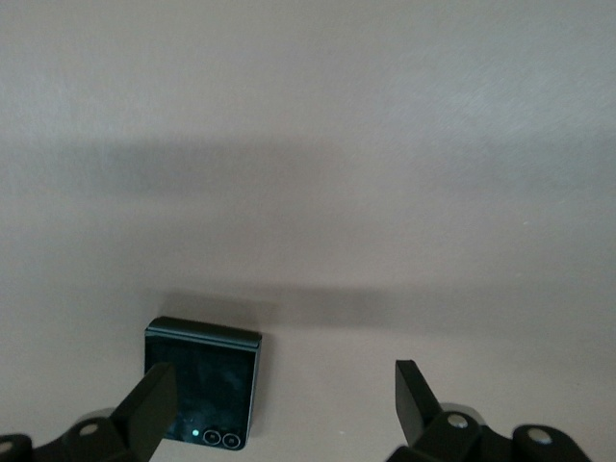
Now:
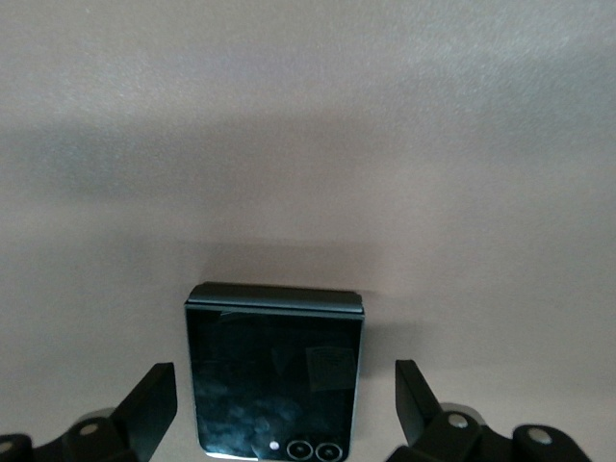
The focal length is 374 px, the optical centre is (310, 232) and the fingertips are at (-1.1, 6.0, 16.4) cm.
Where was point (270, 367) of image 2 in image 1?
[196, 377]
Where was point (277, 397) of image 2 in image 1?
[200, 399]
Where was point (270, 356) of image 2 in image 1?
[197, 370]
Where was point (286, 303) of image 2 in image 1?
[211, 336]
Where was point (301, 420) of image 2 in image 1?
[215, 415]
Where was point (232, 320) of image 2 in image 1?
[174, 343]
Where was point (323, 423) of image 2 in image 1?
[229, 420]
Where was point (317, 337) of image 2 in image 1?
[227, 360]
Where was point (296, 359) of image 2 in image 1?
[214, 373]
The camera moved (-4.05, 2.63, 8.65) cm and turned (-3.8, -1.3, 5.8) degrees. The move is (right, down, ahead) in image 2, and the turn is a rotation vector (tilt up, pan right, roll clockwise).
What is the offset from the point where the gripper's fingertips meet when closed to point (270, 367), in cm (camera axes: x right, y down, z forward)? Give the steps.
Match in image 1: (196, 377)
Lens distortion: small
With the camera's turn undone = (196, 377) rotated by (3.8, 1.3, -5.8) degrees = (221, 358)
Disparity in x = 221 − 270 = -49 px
Pixels from centre = 221 − 310 = -89 px
Depth = (focal length × move right − pixels from centre × move ahead) / disparity = (374 × (-4.05) − (-89) × 8.65) / (-49) = (-1514.7 − (-769.85)) / (-49) = -744.85 / (-49) = 15.2 cm
Right of the camera = (x − centre x) × depth / focal length = (270 − 310) × 15.2 / 374 = -1.6 cm
Down from the camera = (y − centre y) × depth / focal length = (367 − 232) × 15.2 / 374 = 5.5 cm
From the fingertips = (right, down, depth) − fingertips = (-1.6, 5.5, 15.2) − (-1.1, 6.0, 16.4) = (-0.5, -0.5, -1.2) cm
Would closing now pinch that exact spot? yes
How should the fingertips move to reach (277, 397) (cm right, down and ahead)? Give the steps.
Match in image 1: (200, 399)
Lens distortion: small
With the camera's turn undone = (200, 399) rotated by (3.8, 1.3, -5.8) degrees = (228, 379)
Disparity in x = 228 − 277 = -49 px
Pixels from centre = 228 − 310 = -82 px
Depth = (focal length × move right − pixels from centre × move ahead) / disparity = (374 × (-4.05) − (-82) × 8.65) / (-49) = (-1514.7 − (-709.3)) / (-49) = -805.4 / (-49) = 16.4 cm
Right of the camera = (x − centre x) × depth / focal length = (277 − 310) × 16.4 / 374 = -1.4 cm
Down from the camera = (y − centre y) × depth / focal length = (397 − 232) × 16.4 / 374 = 7.2 cm
From the fingertips = (right, down, depth) − fingertips = (-1.4, 7.2, 16.4) − (-1.1, 6.0, 16.4) = (-0.3, 1.2, 0.0) cm
Would closing now pinch that exact spot? maybe
